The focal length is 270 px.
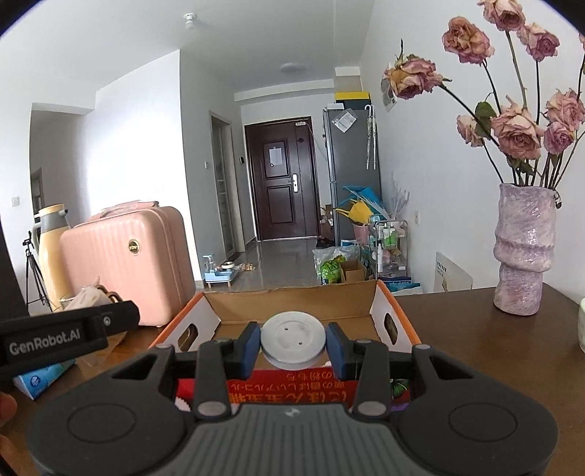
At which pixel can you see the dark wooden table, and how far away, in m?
[475,348], 0.337 m

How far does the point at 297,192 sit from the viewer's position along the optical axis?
15.182ft

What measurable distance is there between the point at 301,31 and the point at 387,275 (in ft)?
8.68

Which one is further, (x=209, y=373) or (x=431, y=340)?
(x=431, y=340)

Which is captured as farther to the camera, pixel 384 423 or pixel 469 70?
pixel 469 70

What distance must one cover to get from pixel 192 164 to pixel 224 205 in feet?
3.75

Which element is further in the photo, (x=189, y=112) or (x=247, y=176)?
(x=247, y=176)

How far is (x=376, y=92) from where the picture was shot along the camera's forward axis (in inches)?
89.41

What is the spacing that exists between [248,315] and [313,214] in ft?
14.24

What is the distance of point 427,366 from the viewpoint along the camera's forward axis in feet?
0.24

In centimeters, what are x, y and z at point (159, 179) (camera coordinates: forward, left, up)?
(256.6, 143.6, 90.5)

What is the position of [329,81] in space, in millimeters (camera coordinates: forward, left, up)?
(3686, -588, 2971)

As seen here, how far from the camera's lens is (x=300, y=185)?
4.59m

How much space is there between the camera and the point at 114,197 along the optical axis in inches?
105.42

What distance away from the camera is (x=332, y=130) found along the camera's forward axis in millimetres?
2682

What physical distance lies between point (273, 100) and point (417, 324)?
474.6 centimetres

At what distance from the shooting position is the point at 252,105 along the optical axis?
4172 mm

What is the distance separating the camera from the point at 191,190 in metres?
2.70
